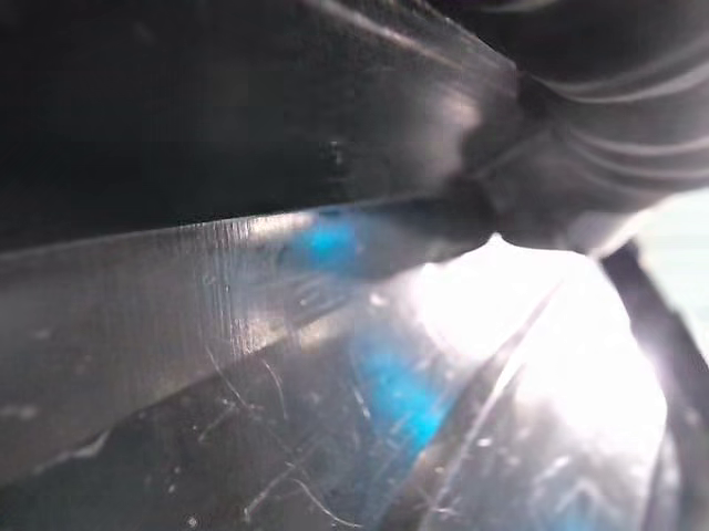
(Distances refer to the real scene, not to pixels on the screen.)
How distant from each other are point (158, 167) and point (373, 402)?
0.078m

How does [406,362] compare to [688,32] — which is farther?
[406,362]

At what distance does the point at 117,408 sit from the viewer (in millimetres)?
67

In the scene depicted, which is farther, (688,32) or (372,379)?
(372,379)

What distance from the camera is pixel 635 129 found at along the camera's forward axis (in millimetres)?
61

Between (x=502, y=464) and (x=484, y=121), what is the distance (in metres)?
0.119

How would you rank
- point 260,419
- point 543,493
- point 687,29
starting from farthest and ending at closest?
1. point 543,493
2. point 260,419
3. point 687,29

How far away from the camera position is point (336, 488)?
0.086 m

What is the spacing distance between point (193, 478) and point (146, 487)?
0.010 meters

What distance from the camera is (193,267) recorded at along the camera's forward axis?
6.5cm

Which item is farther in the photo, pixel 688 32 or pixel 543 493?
pixel 543 493

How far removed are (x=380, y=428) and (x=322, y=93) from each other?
0.087 meters

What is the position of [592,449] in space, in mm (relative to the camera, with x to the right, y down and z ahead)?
(100, 77, 148)

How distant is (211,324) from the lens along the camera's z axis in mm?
70

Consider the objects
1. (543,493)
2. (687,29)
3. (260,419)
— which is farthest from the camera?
(543,493)

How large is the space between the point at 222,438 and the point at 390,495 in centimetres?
5.3

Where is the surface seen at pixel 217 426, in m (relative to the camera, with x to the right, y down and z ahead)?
(-0.033, 0.034, 0.075)

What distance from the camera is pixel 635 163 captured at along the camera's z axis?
2.78 inches

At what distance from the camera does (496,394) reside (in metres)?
0.130

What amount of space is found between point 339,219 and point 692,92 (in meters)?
0.080

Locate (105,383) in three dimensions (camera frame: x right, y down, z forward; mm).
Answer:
(-46, 19, 60)

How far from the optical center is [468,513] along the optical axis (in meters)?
0.113

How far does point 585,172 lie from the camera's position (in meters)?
0.088
